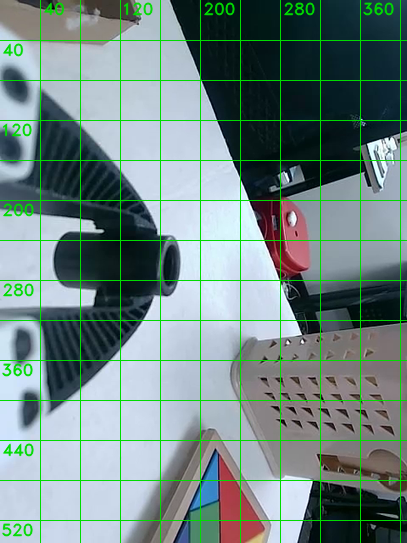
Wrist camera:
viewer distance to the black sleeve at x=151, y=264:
121 millimetres
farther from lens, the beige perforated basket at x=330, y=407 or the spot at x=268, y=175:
the spot at x=268, y=175
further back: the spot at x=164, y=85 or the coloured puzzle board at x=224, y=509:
the spot at x=164, y=85
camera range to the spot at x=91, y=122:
271 millimetres
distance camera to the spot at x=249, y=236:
422 millimetres
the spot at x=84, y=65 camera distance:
276 millimetres
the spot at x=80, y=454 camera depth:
210 millimetres
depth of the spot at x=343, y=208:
1511 millimetres
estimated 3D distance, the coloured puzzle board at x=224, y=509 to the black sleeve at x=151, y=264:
226 millimetres
